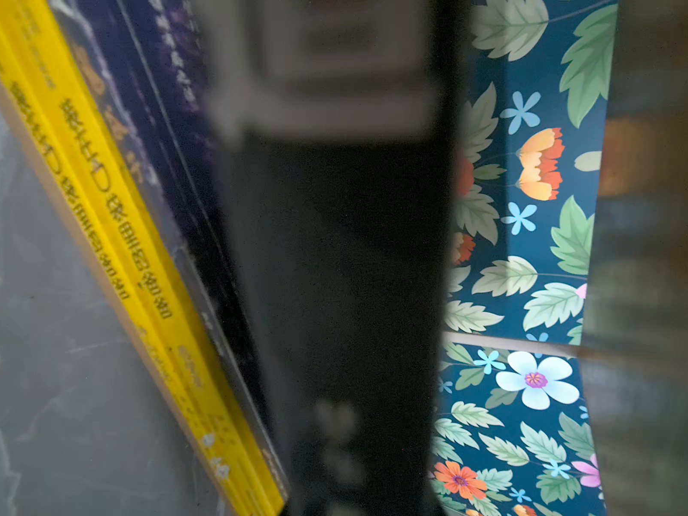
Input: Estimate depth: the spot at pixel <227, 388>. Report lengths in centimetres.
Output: about 10.2 cm
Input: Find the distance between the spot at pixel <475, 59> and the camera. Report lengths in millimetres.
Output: about 251 mm
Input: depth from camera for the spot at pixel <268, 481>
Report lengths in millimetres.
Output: about 119 mm
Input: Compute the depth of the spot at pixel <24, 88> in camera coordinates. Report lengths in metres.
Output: about 0.074 m
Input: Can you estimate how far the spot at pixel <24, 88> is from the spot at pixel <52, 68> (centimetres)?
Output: about 1.2 cm
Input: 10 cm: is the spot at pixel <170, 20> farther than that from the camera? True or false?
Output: false
